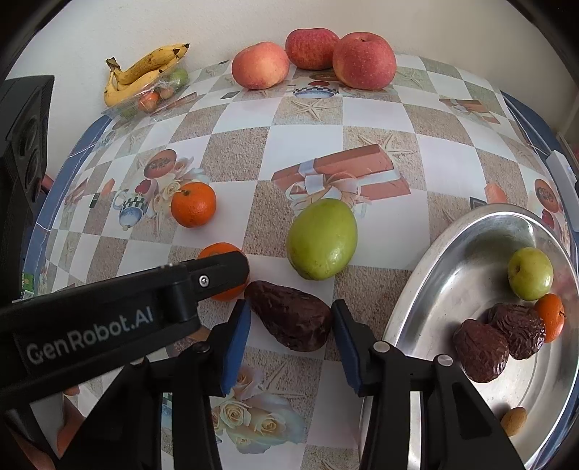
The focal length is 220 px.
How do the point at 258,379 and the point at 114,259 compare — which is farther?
the point at 114,259

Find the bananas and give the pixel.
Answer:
[145, 72]

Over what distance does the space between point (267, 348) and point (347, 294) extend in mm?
59

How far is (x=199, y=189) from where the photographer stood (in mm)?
146

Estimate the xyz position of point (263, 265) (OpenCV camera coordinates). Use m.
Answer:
(-0.016, 0.011, 0.144)

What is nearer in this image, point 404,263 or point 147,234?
point 404,263

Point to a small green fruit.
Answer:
(530, 274)

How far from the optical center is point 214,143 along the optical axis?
7.59 inches

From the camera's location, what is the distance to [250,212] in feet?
0.53

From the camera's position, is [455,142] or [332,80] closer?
[455,142]

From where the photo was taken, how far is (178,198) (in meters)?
0.14

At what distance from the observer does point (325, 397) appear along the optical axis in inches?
4.25

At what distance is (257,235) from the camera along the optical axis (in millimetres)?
153

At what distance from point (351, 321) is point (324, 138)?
5.61 inches

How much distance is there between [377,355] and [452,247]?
3.01 inches

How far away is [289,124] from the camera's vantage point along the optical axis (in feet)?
0.59

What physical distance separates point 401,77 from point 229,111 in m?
0.23

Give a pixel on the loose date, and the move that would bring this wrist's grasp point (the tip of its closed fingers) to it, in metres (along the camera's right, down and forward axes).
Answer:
(290, 318), offset (0.000, -0.002, -0.025)

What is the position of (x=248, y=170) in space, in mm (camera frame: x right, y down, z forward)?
(-32, -64, 173)

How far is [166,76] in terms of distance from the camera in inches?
9.50
